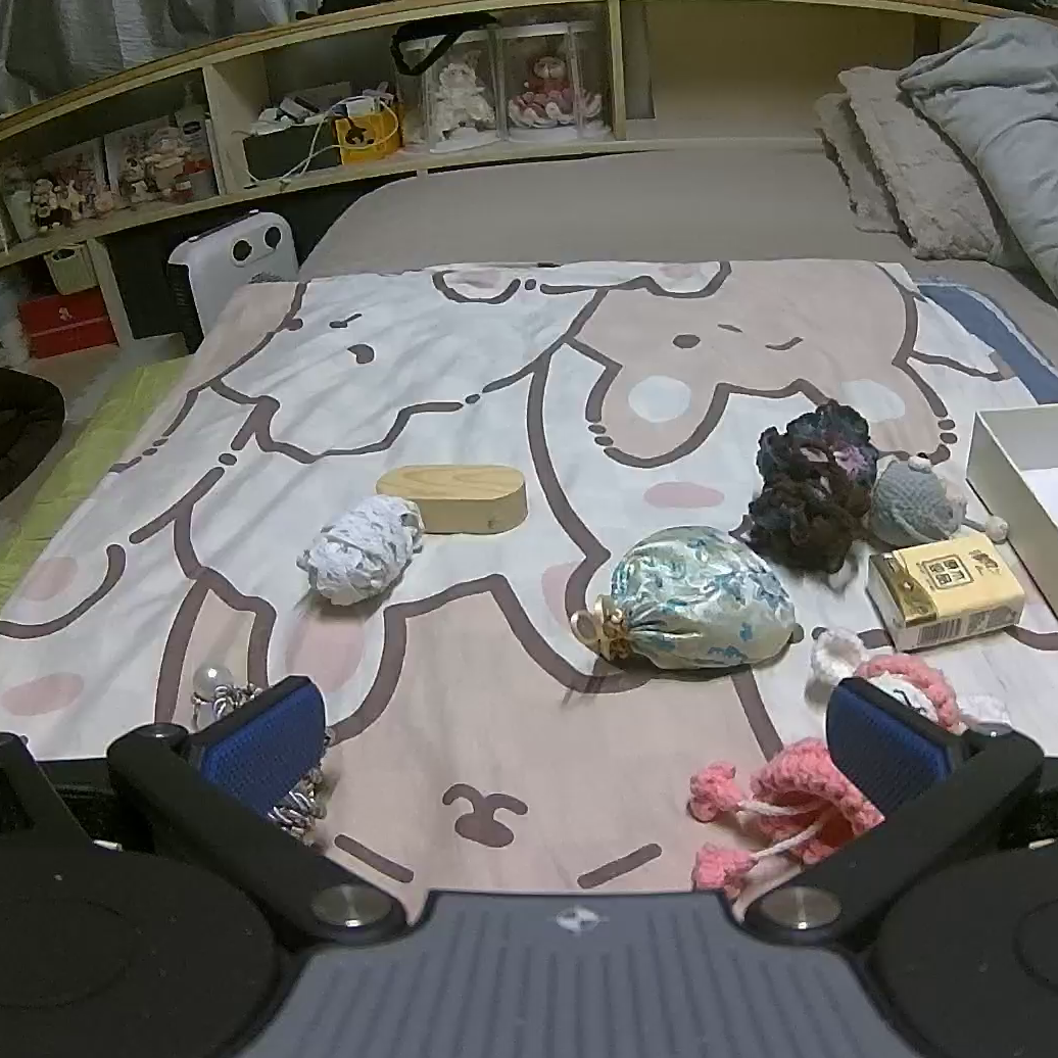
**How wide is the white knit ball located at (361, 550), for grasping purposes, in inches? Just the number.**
2

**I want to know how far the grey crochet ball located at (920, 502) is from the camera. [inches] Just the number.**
16

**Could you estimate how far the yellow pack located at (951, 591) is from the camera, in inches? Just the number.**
14

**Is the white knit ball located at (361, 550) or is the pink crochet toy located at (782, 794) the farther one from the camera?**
white knit ball

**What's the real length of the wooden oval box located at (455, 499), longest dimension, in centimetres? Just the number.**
7

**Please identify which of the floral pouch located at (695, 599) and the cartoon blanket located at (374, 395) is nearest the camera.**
floral pouch

